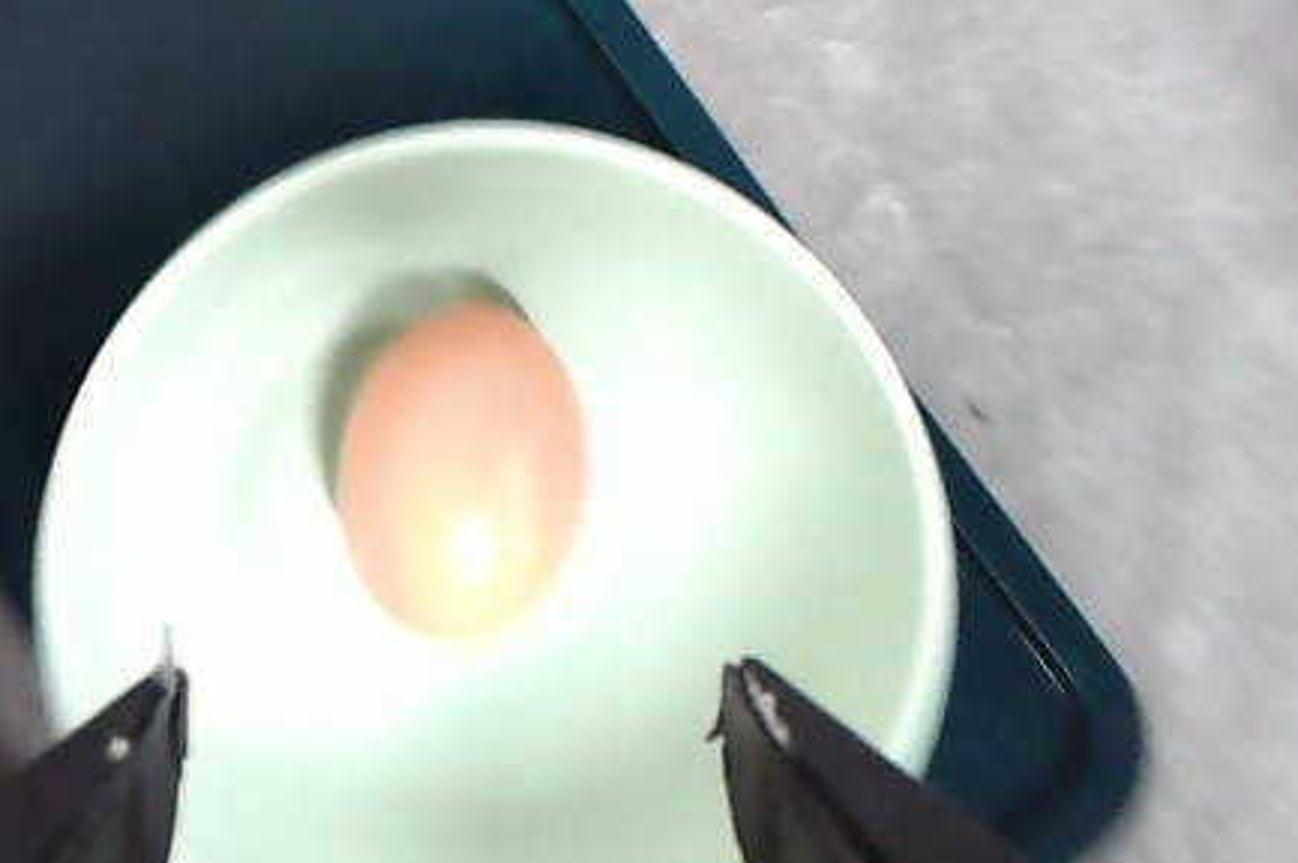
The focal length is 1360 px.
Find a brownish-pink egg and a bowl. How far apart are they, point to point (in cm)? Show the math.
Brownish-pink egg: pixel (466, 447), depth ~ 24.3 cm
Bowl: pixel (451, 846), depth ~ 23.7 cm
Gap across the image ~ 6.9 cm
Depth gap = 24.3 - 23.7 = 0.6 cm
Total distance = sqrt(gap across the image**2 + depth gap**2) = sqrt(6.9**2 + 0.6**2) = 6.9 cm
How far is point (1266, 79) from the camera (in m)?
0.290
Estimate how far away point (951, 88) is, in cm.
28.3
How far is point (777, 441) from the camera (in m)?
0.239
